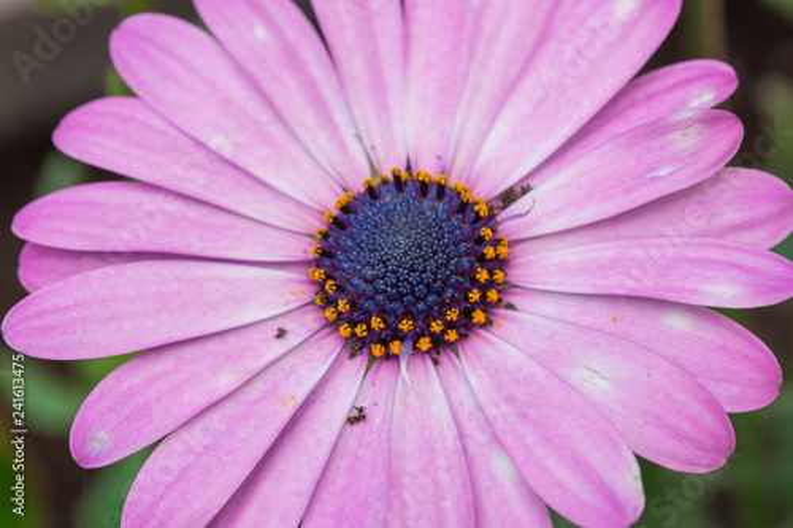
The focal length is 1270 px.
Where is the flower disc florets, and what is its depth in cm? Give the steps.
Position in the image: (408, 264)
Endpoints: (316, 298), (494, 232)
Size in pixels = sqrt((494 - 316)**2 + (298 - 232)**2) = 190 px
Actual size ~ 1.5 cm
Distance = focal length * actual size / size in pixels = 1270 * 1.5 / 190 = 10.0 cm
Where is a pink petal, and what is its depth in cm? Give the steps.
Position in the image: (151, 225)
Endpoints: (18, 213), (310, 241)
Size in pixels = sqrt((310 - 18)**2 + (241 - 213)**2) = 293 px
Actual size ~ 2.3 cm
Distance = focal length * actual size / size in pixels = 1270 * 2.3 / 293 = 10.0 cm
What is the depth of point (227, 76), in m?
0.105
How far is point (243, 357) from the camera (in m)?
0.097
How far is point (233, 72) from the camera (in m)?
0.105
